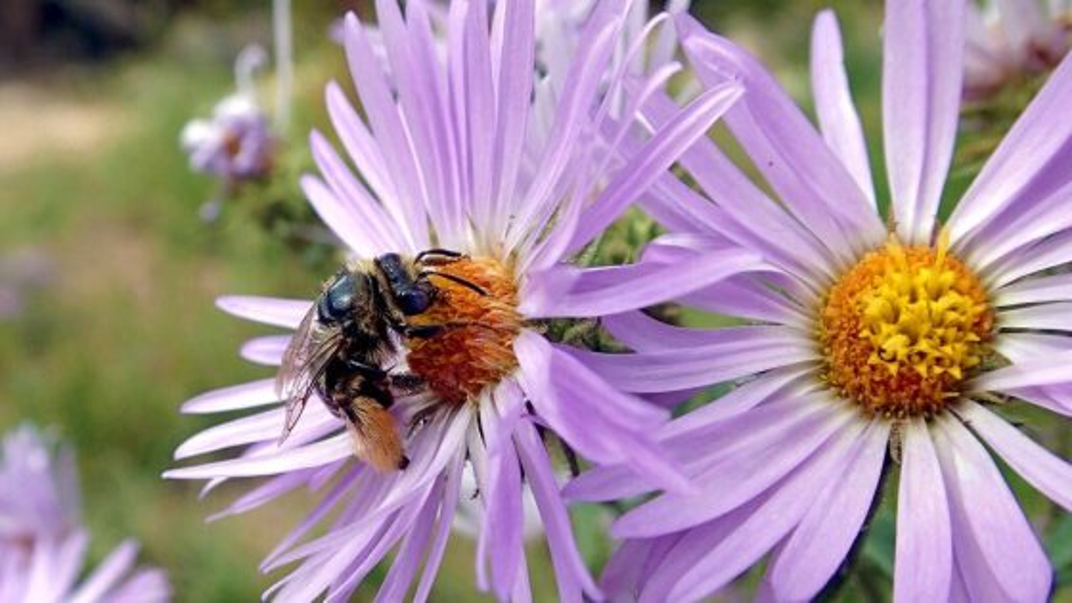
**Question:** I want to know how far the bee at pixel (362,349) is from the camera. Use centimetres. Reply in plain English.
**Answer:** In camera coordinates, the bee at pixel (362,349) has a depth of 13.9 cm.

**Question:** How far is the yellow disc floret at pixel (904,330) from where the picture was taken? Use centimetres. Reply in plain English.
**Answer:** The range from the camera to the yellow disc floret at pixel (904,330) is 13.6 cm.

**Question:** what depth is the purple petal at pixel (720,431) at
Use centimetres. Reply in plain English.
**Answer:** Seen from the camera, the purple petal at pixel (720,431) lies at a depth of 12.4 cm.

